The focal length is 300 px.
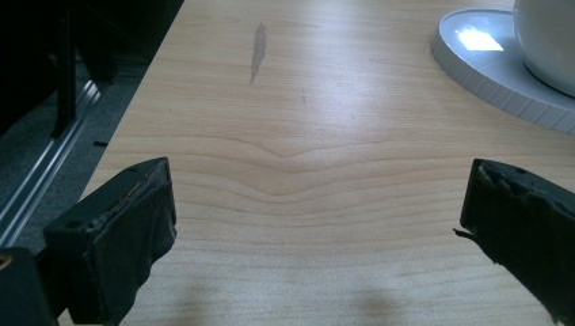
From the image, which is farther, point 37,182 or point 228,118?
point 37,182

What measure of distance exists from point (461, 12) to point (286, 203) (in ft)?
0.89

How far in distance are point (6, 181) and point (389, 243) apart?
1427 mm

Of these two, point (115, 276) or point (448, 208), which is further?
point (448, 208)

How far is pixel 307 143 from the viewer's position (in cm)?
16.4

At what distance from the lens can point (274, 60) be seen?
21.8cm

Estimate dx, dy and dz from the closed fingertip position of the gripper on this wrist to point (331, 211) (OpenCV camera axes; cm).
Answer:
(1.1, 1.5, 2.2)

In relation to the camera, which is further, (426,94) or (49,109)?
(49,109)

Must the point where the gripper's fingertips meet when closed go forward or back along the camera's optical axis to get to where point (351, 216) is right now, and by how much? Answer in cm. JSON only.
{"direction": "forward", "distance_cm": 2.1}

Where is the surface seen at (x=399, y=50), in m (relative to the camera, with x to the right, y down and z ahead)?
(0.094, -0.094, 0.247)

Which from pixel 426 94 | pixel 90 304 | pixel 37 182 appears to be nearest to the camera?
pixel 90 304

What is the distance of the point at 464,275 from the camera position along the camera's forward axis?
0.12m

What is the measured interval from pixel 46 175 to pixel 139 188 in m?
1.35

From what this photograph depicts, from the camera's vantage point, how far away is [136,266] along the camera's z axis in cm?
6.9

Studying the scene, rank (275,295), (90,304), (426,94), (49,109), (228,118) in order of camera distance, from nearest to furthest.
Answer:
(90,304), (275,295), (228,118), (426,94), (49,109)

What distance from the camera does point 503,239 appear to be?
7.6 centimetres

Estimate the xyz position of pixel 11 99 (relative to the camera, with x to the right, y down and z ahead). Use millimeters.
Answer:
(-1033, -237, 1094)

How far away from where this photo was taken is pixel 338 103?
0.19 meters

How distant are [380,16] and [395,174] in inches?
8.11

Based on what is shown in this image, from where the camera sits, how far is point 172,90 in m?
0.18

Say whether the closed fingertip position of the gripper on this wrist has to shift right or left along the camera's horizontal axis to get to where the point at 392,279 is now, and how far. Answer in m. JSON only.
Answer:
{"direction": "right", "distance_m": 0.032}

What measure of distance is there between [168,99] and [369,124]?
0.12m

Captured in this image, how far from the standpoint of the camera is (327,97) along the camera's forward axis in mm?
193

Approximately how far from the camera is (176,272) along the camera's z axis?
0.364ft

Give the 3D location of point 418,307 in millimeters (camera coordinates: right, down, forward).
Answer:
(49, 55, 111)

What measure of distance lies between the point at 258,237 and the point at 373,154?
0.262 ft

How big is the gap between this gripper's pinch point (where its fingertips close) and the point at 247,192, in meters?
0.04
